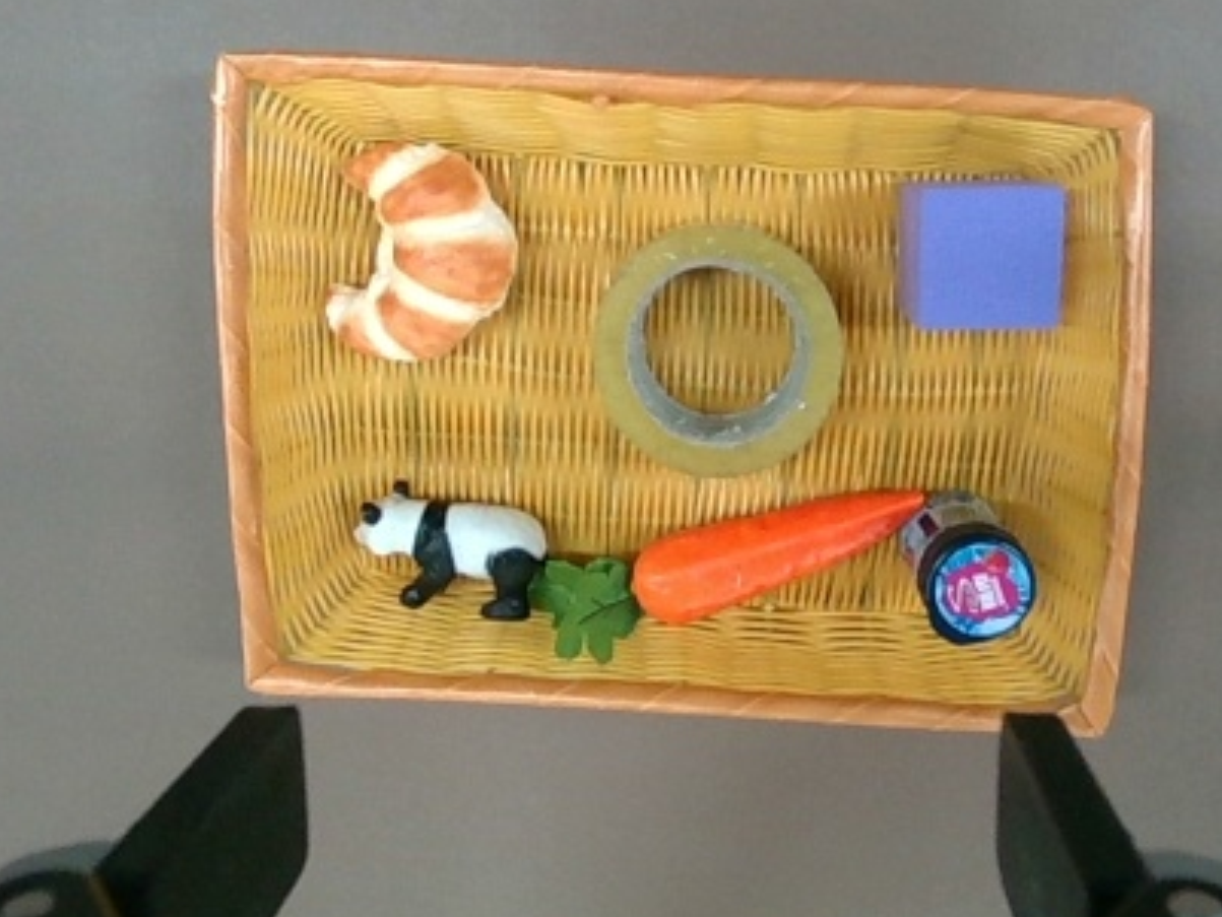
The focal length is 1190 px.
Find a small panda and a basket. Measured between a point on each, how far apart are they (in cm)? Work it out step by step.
Small panda: at (495, 543), depth: about 55.4 cm
Basket: at (598, 162), depth: about 55.8 cm
Difference in the image plane: about 18.5 cm
Depth difference = 55.8 - 55.4 = 0.4 cm
Distance = sqrt(difference in the image plane^2 + depth difference^2) = sqrt(18.5^2 + 0.4^2) = 18.5 cm
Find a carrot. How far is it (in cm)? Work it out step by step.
Position in the image: (693, 574)
Opposite edges: (635, 596), (898, 490)
Apparent span = sqrt((898 - 635)^2 + (596 - 490)^2) = 284 px
Real span: about 13.5 cm
Distance = focal length * real span / apparent span = 1190 * 13.5 / 284 = 56.6 cm
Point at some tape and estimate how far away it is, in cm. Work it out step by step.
Position in the image: (693, 443)
Opposite edges: (595, 350), (842, 350)
Apparent span = 842 - 595 = 247 px
Real span: about 10.9 cm
Distance = focal length * real span / apparent span = 1190 * 10.9 / 247 = 52.5 cm
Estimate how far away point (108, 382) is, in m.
0.58
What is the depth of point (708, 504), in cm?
58.2
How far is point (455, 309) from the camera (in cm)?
52.3
